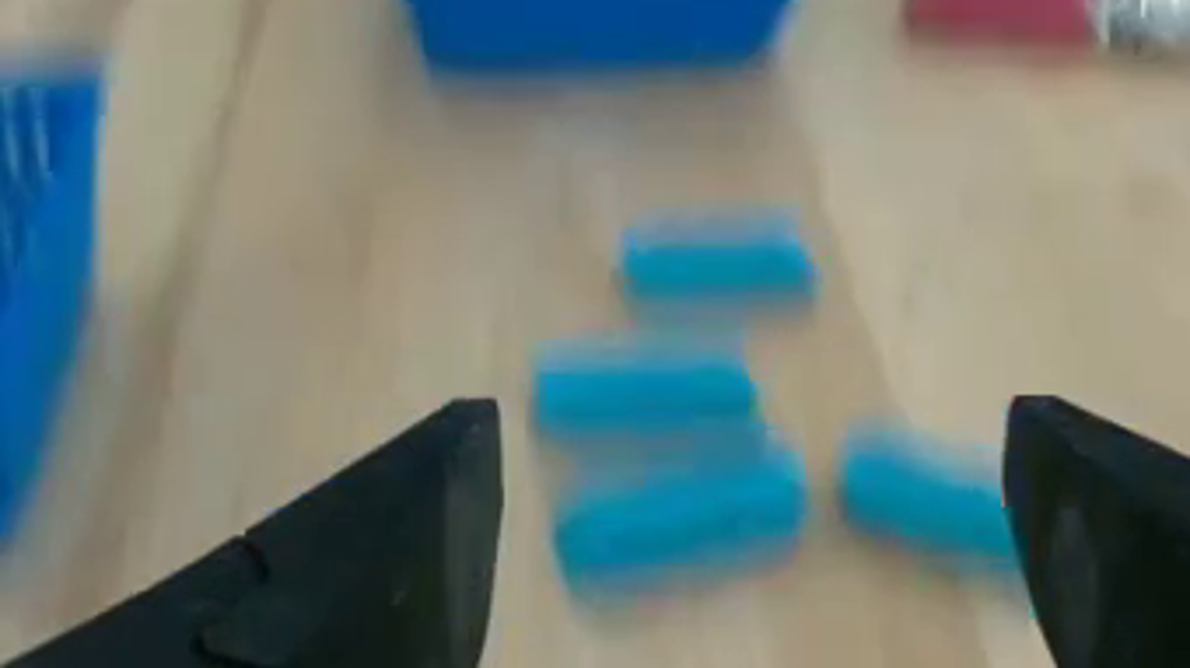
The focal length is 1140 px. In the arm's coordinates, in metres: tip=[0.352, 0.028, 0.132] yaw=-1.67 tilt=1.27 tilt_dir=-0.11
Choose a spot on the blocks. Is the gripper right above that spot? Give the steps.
Blocks: pixel (684, 519)
Going straight down, the gripper lands: below the image
Gap right in the image ≈ 0.005 m
Gap up in the image ≈ 0.086 m
Image right, in the arm's axes = (cos(yaw), sin(yaw)) = (cos(-1.67), sin(-1.67)) = (-0.099, -0.995)
Image up, in the arm's axes = (-sin(yaw), cos(yaw)) = (0.995, -0.099)
Move = gap right * image right + gap up * image up = 0.005 * (-0.099, -0.995) + 0.086 * (0.995, -0.099) = (0.085, -0.013) m
Goal = tip + move = (0.352, 0.028) + (0.085, -0.013) = (0.437, 0.015) m
Distance to move = sqrt(0.085^2 + (-0.013)^2) = 0.086 m
Lined up (within 0.02 m)? 0.086 >= 0.02, so no
